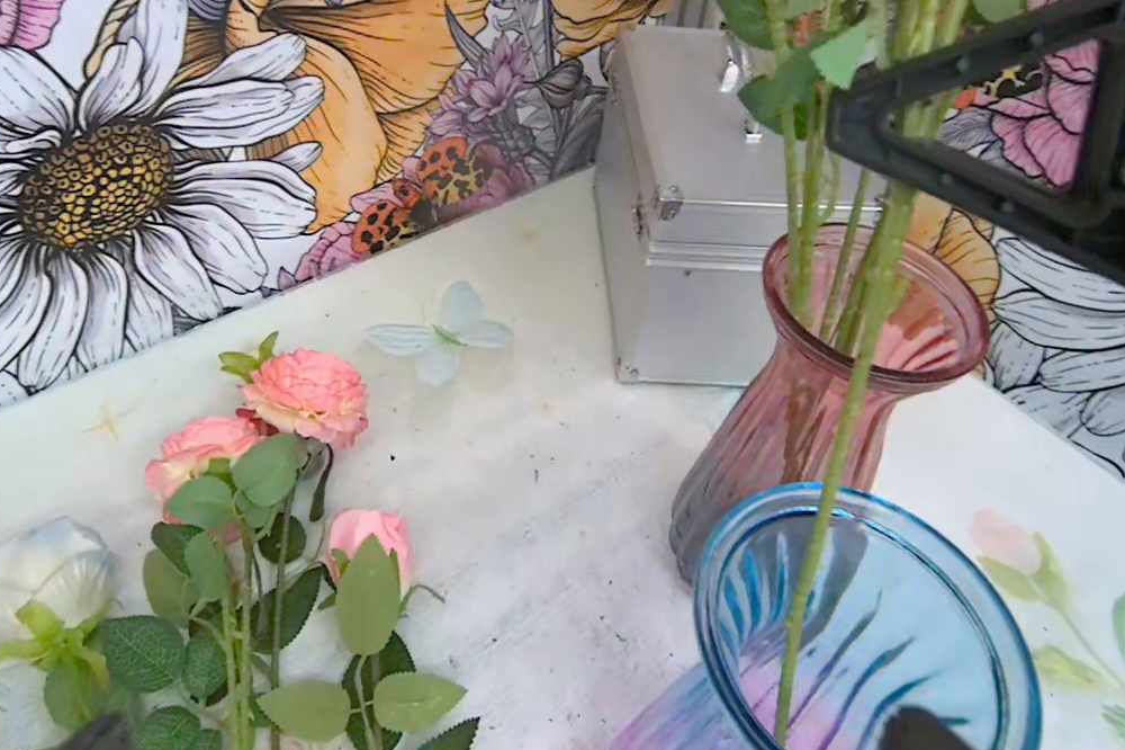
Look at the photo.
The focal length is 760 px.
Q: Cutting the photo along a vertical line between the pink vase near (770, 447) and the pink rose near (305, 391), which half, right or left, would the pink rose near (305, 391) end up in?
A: Left
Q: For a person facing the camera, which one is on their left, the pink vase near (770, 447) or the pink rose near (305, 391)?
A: The pink vase
